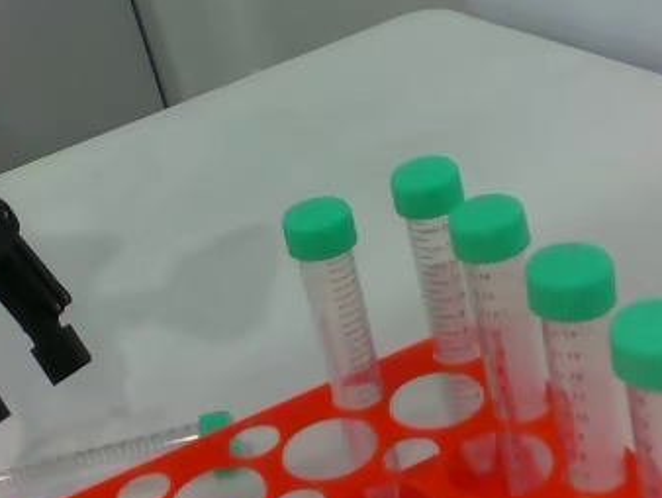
* **the point at (551,346) or the point at (89,87) farther away:** point at (89,87)
* **the point at (480,408) z-depth (mm):** 372
* **viewer distance to the point at (265,361) (mm):** 521
* **more remote of the point at (539,279) and the point at (102,318):** point at (102,318)
* **the point at (67,365) camera distance (mm):** 487
* **the point at (89,87) / the point at (67,365) distance (mm):** 1954
